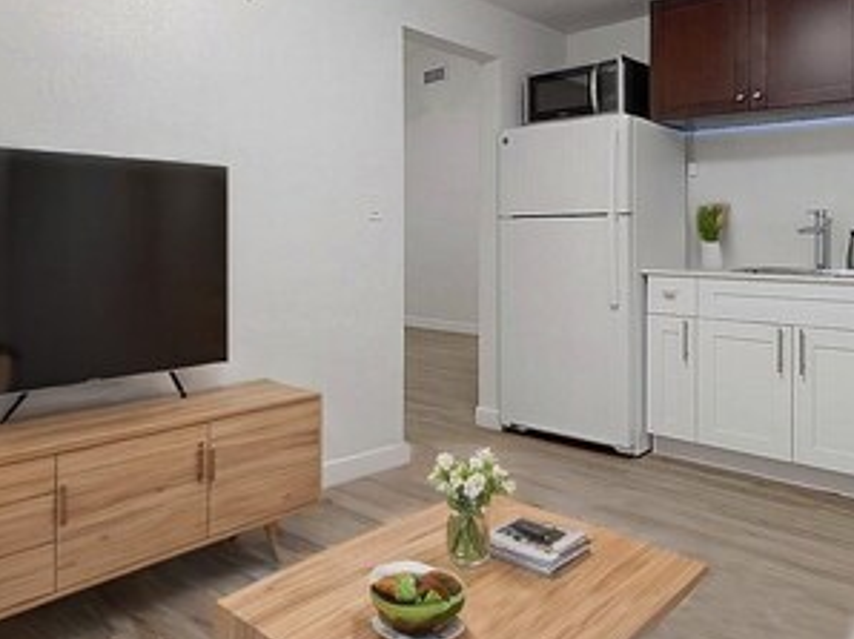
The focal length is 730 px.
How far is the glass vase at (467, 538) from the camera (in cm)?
167.5
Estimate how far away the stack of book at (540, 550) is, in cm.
171.4
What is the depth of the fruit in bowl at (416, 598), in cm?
136.2
